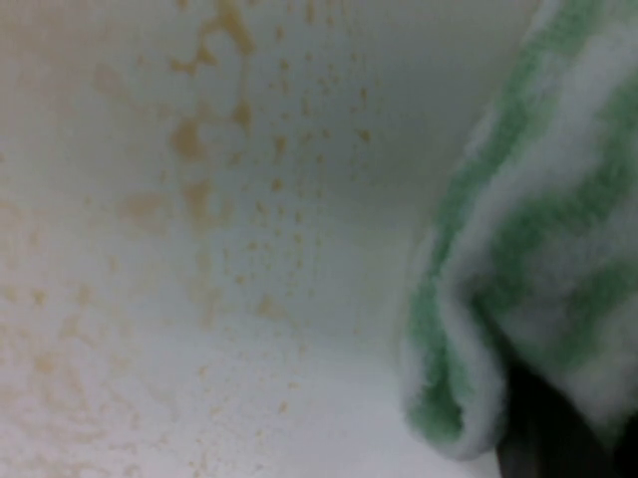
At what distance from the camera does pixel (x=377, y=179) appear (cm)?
11.9 centimeters

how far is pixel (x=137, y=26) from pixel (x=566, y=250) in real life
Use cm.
8.4 centimeters

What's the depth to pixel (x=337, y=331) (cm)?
12.7 centimeters

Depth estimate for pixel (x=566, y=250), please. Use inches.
4.1 inches

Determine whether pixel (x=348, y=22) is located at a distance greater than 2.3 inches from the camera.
Yes

